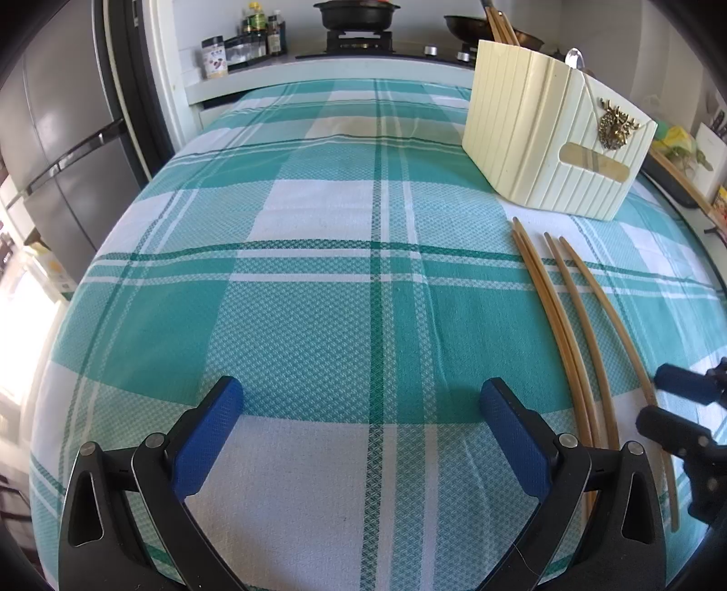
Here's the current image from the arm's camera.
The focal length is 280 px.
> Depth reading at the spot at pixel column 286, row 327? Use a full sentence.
By my estimate, the spot at pixel column 286, row 327 is 12.8 cm from the camera.
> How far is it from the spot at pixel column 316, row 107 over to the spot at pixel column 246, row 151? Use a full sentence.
Taking depth into account, the spot at pixel column 316, row 107 and the spot at pixel column 246, row 151 are 16.2 cm apart.
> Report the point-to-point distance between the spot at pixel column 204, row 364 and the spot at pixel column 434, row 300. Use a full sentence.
As the crow flies, the spot at pixel column 204, row 364 to the spot at pixel column 434, row 300 is 11.7 cm.
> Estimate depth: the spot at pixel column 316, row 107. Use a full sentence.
Seen from the camera, the spot at pixel column 316, row 107 lies at a depth of 33.6 cm.
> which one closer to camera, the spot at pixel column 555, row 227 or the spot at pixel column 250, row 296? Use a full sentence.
Of the spot at pixel column 555, row 227 and the spot at pixel column 250, row 296, the shallower in depth is the spot at pixel column 250, row 296.
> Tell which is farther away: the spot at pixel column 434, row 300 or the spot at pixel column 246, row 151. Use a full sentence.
Out of the spot at pixel column 434, row 300 and the spot at pixel column 246, row 151, the one further from the camera is the spot at pixel column 246, row 151.
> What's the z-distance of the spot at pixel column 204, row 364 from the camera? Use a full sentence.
The range from the camera to the spot at pixel column 204, row 364 is 11.5 cm.
